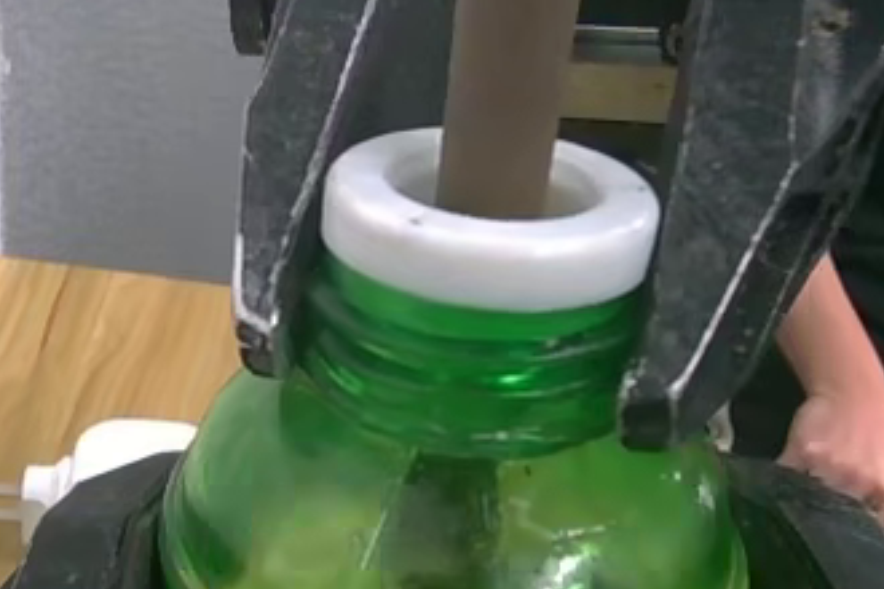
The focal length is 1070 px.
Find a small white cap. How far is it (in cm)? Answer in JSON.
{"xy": [579, 258], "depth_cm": 6.2}
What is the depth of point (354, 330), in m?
0.067
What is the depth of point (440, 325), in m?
0.063
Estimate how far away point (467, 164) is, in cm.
6.7
